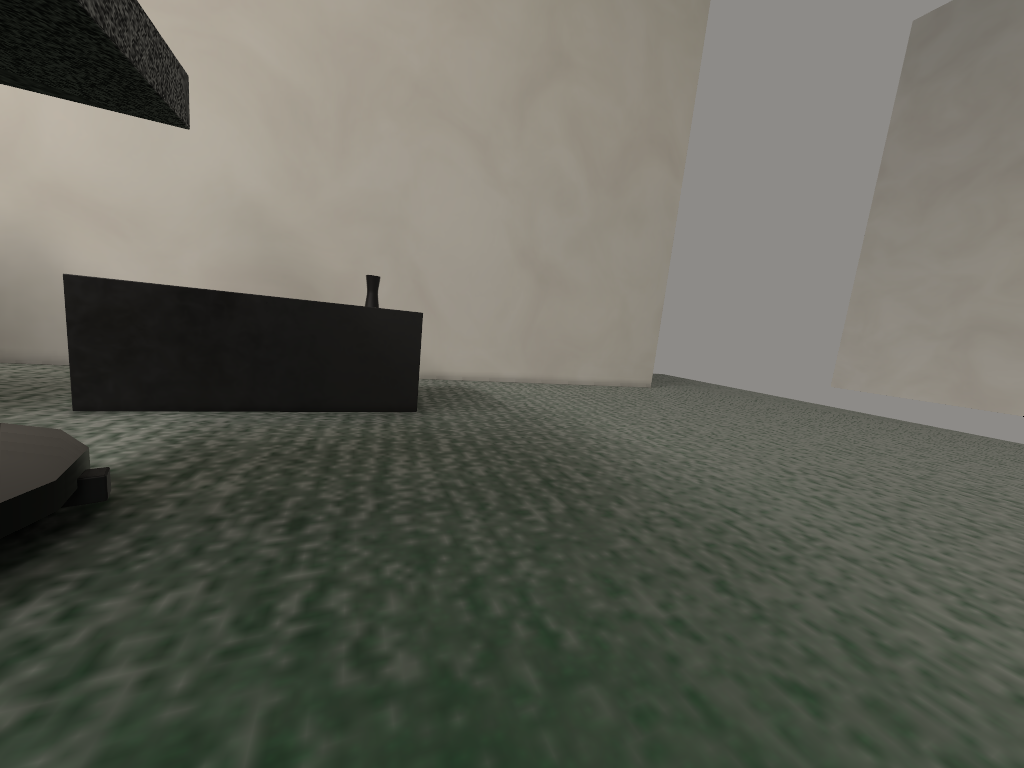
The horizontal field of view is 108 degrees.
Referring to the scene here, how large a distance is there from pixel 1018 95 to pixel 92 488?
17.196 feet

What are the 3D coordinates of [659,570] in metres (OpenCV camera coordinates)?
(0.165, 0.209, 0.417)

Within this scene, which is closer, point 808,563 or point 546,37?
point 808,563

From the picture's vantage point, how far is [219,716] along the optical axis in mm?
226

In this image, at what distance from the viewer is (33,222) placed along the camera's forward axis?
108.8 centimetres

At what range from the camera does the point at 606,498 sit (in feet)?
1.939

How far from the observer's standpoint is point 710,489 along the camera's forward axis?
673mm

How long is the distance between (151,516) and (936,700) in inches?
29.68

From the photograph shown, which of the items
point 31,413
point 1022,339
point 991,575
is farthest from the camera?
point 1022,339

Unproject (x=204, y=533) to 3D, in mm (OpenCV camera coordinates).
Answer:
(-331, 161, 401)

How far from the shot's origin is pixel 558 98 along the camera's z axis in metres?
1.635

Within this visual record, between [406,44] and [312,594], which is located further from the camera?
[406,44]

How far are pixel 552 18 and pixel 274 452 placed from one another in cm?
198.2

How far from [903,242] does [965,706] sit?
453.2 centimetres

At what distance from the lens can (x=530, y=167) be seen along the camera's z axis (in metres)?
1.638

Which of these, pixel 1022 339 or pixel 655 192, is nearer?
pixel 655 192

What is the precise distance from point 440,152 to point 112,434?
1.374 metres

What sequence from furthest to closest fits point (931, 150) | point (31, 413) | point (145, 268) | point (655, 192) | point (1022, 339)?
point (931, 150), point (1022, 339), point (655, 192), point (145, 268), point (31, 413)

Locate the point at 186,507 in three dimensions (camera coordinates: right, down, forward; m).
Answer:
(-0.391, 0.148, 0.448)

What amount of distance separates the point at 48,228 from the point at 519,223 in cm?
153.4

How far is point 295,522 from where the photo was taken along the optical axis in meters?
0.439

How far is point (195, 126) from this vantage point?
3.903ft

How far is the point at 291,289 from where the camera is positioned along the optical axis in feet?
4.485
